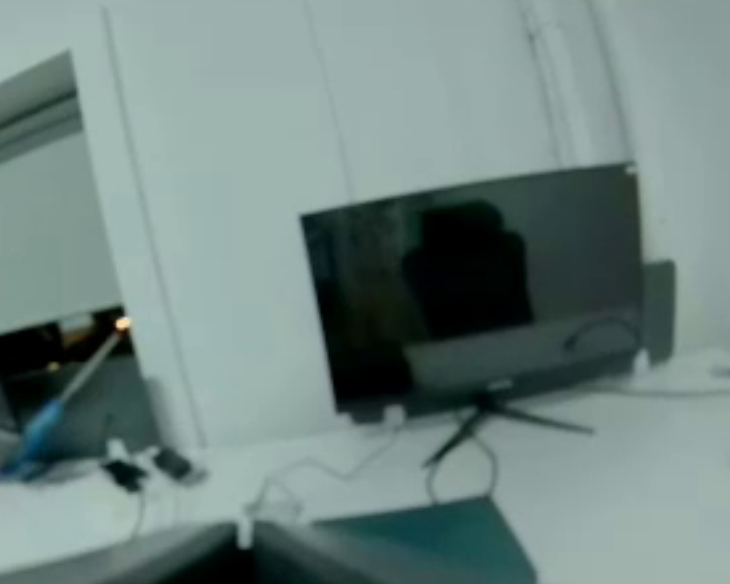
[request] How far is it from the box seen at (432, 535) over to the spot at pixel (540, 199)?
[reply] Roughly 54.1 cm
[request] How far is it from the spot at pixel (517, 410) over to the spot at pixel (9, 498)?
[reply] Roughly 112.2 cm
[request] How far is it from the spot at pixel (522, 141) over to the spot at pixel (80, 117)?
[reply] Roughly 115.9 cm
